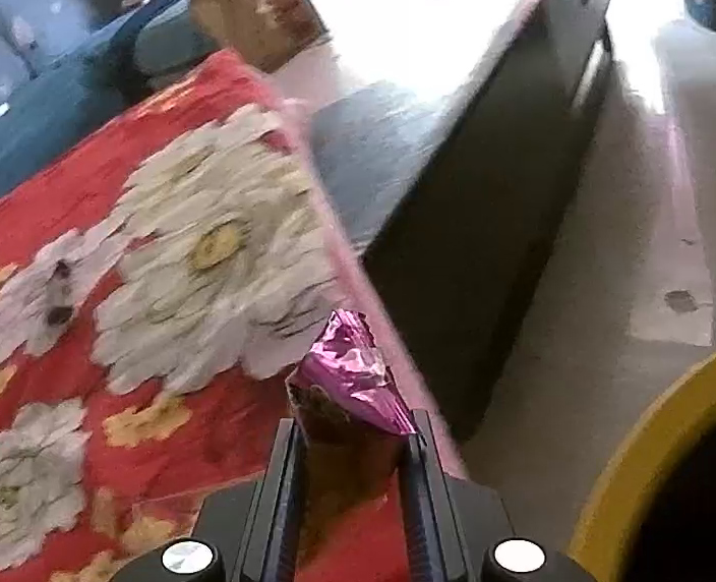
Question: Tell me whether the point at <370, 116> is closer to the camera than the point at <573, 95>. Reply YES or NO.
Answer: YES

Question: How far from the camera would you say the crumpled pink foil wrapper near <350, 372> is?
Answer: 11.1 centimetres

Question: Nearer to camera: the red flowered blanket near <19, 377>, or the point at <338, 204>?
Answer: the red flowered blanket near <19, 377>

